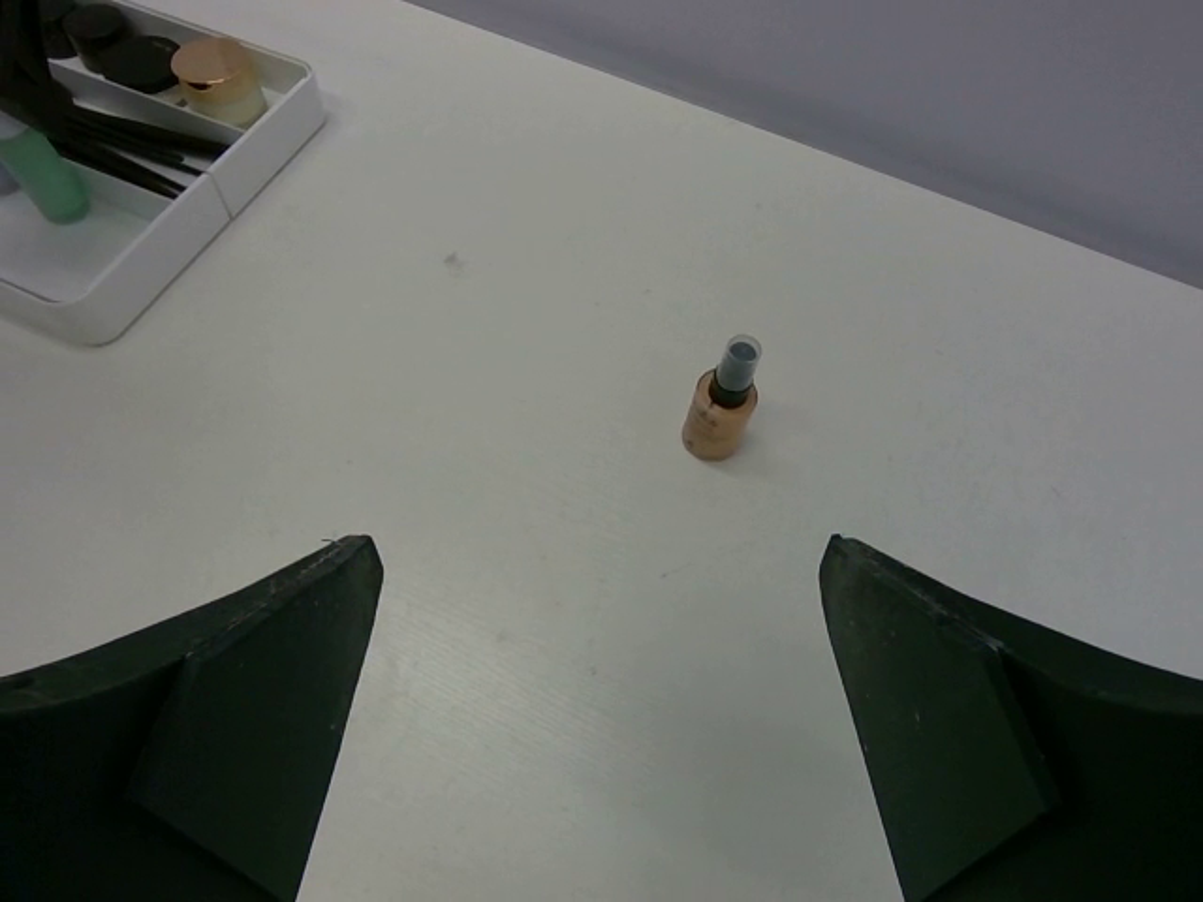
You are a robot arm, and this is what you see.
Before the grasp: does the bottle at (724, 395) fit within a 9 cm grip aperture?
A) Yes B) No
A)

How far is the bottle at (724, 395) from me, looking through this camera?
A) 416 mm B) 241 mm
A)

